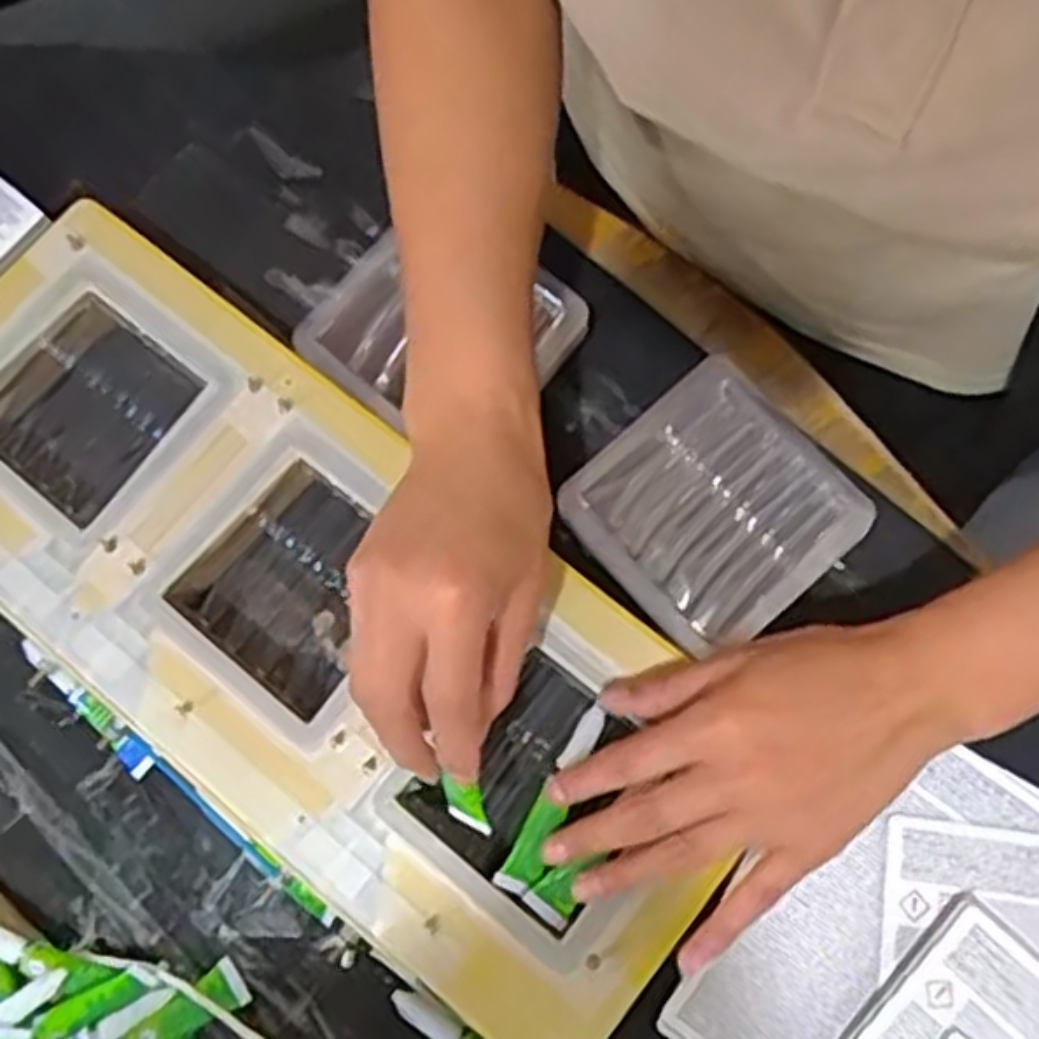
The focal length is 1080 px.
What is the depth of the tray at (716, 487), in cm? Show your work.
Edges: (632, 422), (795, 602)
Physical span ≈ 10.8 cm
Span in pixels = √((795 - 632)² + (602 - 422)²) = 243 px
Depth = focal length · physical span / span in pixels = 1080 · 10.8 / 243 = 48.0 cm
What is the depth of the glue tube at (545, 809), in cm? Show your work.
Edges: (606, 712), (509, 893)
Physical span ≈ 8.5 cm
Span in pixels = √((606 - 509)² + (893 - 712)²) = 205 px
Depth = focal length · physical span / span in pixels = 1080 · 8.5 / 205 = 44.8 cm
